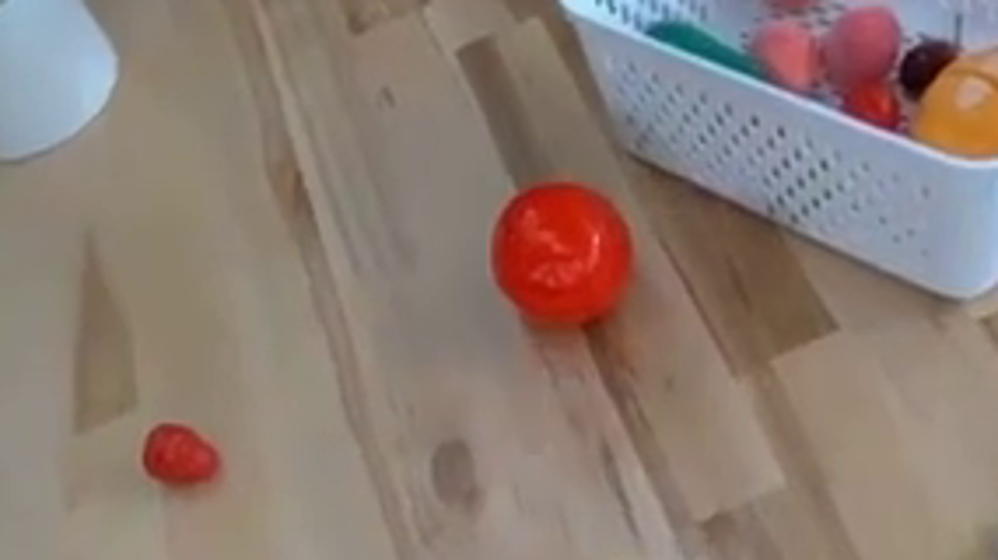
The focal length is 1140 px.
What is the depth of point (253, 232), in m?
0.517
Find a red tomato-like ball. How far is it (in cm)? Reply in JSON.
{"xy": [562, 253], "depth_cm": 42.4}
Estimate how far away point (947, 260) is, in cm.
39.6
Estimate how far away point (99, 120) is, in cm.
58.2
